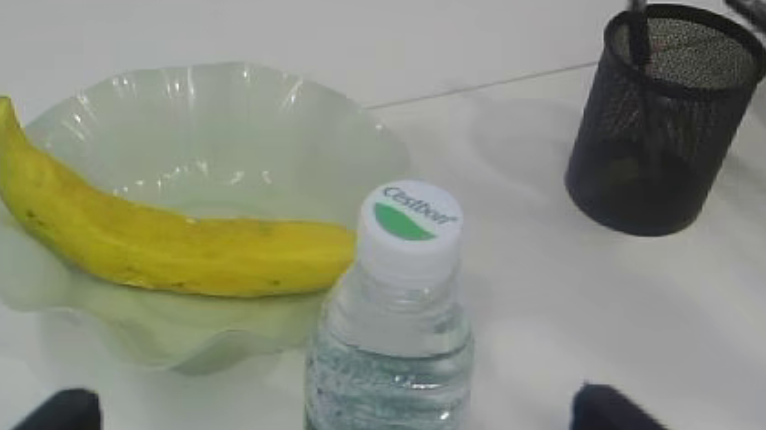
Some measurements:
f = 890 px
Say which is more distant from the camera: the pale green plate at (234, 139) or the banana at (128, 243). The pale green plate
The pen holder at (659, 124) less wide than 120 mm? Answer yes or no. Yes
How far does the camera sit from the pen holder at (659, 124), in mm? 472 mm
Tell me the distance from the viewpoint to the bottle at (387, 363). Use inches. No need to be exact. 12 in
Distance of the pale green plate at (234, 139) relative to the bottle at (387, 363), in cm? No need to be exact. 27 cm
